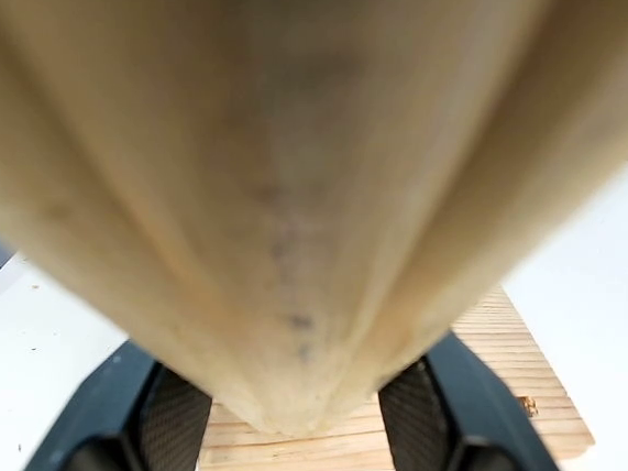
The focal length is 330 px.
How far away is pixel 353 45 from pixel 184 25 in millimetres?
17

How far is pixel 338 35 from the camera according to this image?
1.42 inches

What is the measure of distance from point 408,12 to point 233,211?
2.9 centimetres

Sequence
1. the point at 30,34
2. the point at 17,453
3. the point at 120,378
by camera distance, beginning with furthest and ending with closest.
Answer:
the point at 17,453 → the point at 120,378 → the point at 30,34

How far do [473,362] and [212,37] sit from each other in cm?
6.9

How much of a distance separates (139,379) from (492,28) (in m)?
0.075

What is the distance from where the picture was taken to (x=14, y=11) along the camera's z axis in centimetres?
3.5

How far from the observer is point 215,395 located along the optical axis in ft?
0.244

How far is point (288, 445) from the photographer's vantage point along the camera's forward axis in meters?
0.107

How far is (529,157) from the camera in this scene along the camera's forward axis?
4.4 centimetres

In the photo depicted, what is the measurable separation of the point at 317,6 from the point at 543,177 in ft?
0.114

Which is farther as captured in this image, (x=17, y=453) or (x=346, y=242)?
(x=17, y=453)

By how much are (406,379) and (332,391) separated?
0.053ft

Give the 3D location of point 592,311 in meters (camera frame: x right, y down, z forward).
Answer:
(0.236, 0.065, 0.281)

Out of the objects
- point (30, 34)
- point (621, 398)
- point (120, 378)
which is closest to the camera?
point (30, 34)

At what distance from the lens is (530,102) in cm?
4.1

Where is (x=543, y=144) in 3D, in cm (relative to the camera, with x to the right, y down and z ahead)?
(2.9, -1.1, 4.3)

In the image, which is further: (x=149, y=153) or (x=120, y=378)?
(x=120, y=378)

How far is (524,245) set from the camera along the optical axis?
52 mm

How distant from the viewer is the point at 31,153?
1.60 inches

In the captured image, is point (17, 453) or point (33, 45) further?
point (17, 453)

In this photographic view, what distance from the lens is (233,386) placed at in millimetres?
69

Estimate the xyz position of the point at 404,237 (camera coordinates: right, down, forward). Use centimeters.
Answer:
(1.3, 0.0, 4.9)
